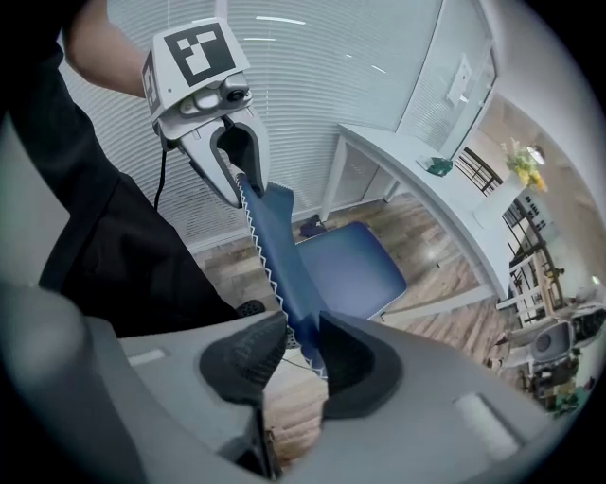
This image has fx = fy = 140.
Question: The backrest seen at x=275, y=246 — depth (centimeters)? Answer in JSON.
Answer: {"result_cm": 13.9}

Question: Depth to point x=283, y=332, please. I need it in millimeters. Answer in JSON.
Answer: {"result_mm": 99}

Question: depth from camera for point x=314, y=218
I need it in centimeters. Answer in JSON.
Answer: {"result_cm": 123.9}

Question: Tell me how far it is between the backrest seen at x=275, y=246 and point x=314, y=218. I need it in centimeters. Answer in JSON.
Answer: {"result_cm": 112.7}

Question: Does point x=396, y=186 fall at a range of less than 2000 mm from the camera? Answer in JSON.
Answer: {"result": true}

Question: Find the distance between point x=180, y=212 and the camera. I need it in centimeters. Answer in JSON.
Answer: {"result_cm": 66.7}

